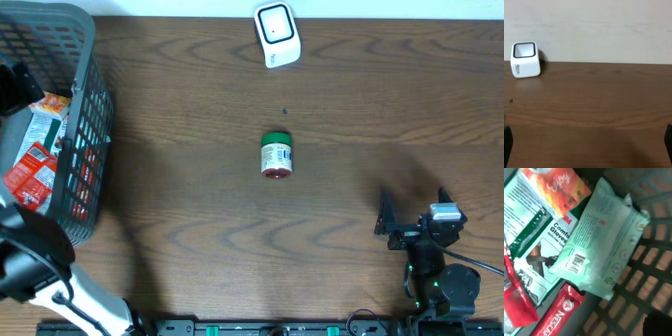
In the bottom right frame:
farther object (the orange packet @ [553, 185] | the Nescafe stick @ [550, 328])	the Nescafe stick
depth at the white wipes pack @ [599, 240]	10 inches
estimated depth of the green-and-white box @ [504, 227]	9 inches
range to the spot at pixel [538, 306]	11 inches
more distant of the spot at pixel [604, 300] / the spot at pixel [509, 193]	the spot at pixel [604, 300]
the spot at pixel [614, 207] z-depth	10 inches
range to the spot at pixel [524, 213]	10 inches
